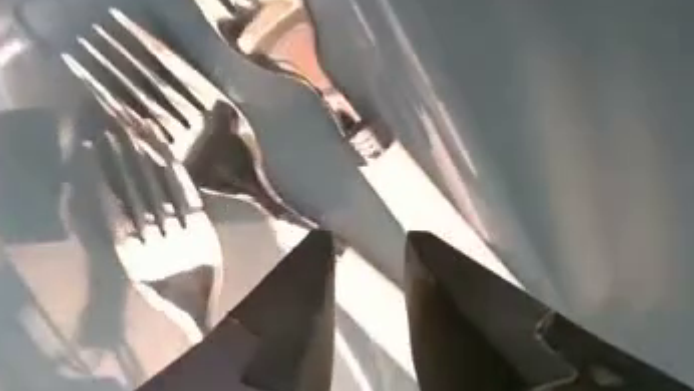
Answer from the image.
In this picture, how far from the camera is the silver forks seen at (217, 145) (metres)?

Its depth is about 0.170 m.

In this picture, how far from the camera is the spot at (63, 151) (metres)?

Its depth is about 0.161 m.

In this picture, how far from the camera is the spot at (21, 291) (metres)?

Its depth is about 0.164 m.

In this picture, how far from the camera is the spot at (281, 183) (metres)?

Its depth is about 0.176 m.

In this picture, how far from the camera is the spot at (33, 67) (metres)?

Its depth is about 0.156 m.

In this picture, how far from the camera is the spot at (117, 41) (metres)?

Its depth is about 0.160 m.

